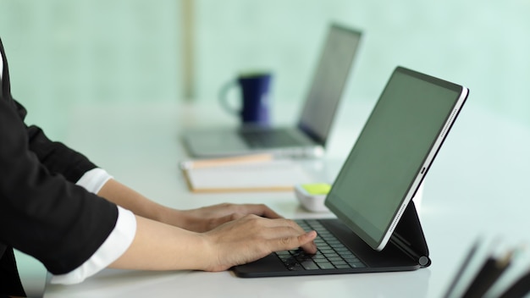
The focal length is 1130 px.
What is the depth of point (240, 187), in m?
1.66
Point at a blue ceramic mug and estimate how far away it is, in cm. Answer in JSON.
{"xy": [250, 97], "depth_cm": 217.6}
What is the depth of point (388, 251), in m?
1.35
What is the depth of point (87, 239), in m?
1.22
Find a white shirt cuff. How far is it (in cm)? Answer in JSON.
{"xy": [104, 250], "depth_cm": 123.4}
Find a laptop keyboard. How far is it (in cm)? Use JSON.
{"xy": [323, 254], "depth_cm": 134.8}
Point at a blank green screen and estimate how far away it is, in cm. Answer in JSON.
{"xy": [390, 152], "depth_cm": 139.0}
